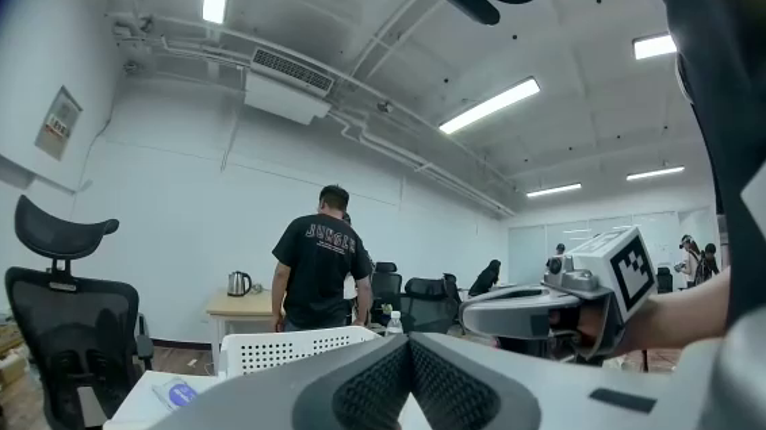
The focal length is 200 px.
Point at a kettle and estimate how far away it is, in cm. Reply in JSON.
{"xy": [238, 281], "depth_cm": 155.5}
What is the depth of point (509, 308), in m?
0.152
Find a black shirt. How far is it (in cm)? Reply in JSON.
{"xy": [320, 248], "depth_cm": 104.7}
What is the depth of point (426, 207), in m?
4.013
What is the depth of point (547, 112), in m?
2.863
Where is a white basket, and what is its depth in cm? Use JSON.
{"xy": [244, 353], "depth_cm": 35.4}
